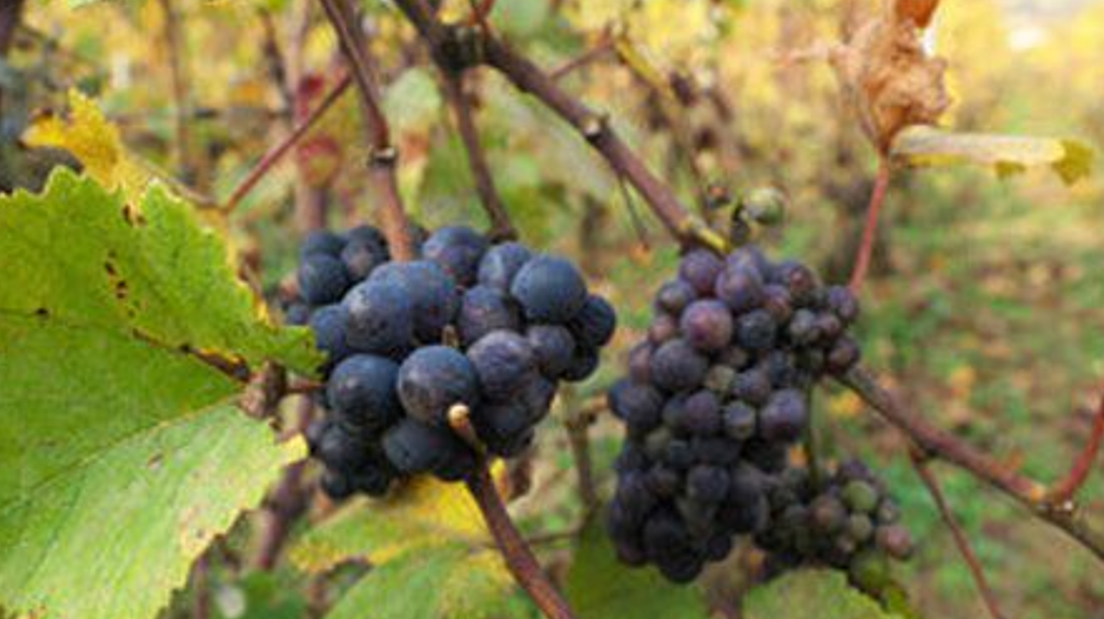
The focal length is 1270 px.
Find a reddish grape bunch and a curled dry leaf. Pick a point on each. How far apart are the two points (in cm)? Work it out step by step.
Reddish grape bunch: at (718, 402), depth: about 37.5 cm
Curled dry leaf: at (897, 61), depth: about 38.5 cm
Offset in the image plane: about 11.7 cm
Depth offset = 38.5 - 37.5 = 1.0 cm
Distance = sqrt(offset in the image plane^2 + depth offset^2) = sqrt(11.7^2 + 1.0^2) = 11.7 cm
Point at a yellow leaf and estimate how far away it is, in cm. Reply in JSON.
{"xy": [994, 151], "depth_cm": 38.0}
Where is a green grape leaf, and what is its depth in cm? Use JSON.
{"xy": [76, 407], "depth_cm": 29.1}
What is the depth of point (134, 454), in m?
0.29
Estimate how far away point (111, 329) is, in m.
0.29
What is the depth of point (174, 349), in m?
0.29
